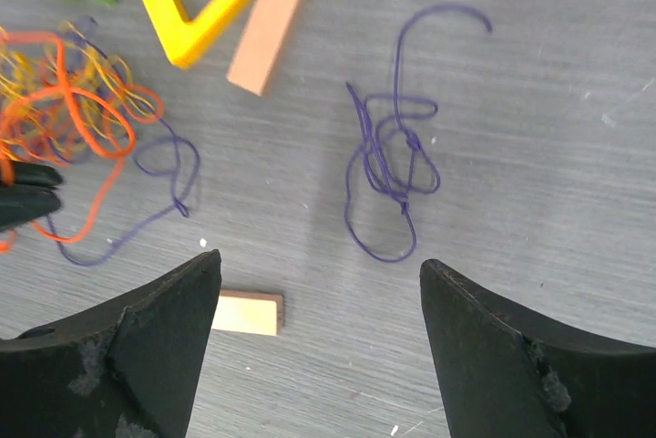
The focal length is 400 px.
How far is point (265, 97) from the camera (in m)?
0.264
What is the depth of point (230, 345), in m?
0.289
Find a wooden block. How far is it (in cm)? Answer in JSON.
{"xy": [271, 18], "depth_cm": 24.5}
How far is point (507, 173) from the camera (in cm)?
23.6
